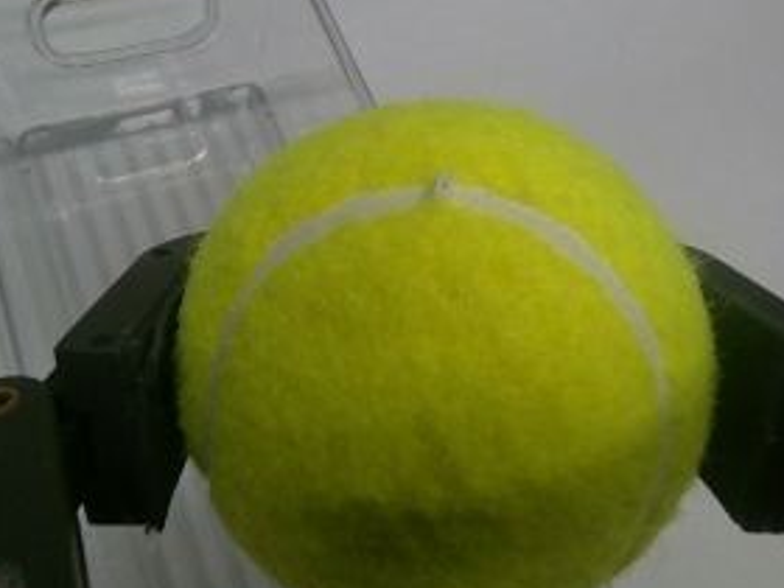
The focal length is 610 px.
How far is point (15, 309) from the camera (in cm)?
20.2
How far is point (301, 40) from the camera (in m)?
0.262
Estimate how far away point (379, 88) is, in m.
0.261
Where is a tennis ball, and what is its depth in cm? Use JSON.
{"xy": [449, 351], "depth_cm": 6.0}
